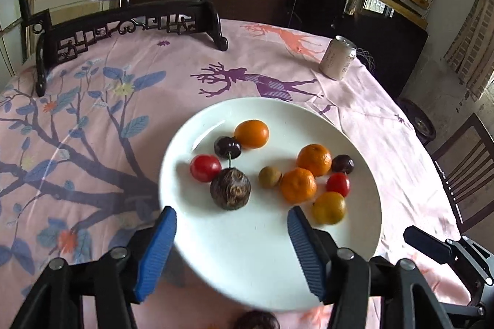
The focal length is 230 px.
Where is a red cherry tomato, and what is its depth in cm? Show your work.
Pixel: (205, 167)
Edge pixels: (193, 178), (215, 156)
Span in pixels = sqrt((215 - 193)^2 + (178 - 156)^2) = 31 px
Physical span ≈ 3.1 cm
Distance from the camera = focal length * physical span / span in pixels = 230 * 3.1 / 31 = 23.0 cm
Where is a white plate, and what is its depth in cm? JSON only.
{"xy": [268, 267], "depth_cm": 19.3}
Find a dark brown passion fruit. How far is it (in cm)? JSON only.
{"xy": [230, 189], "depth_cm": 20.4}
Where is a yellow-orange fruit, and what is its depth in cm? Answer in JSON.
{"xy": [328, 207], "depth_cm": 21.2}
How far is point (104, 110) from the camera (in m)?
0.282
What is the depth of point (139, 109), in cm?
29.0
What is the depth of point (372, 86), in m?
0.462
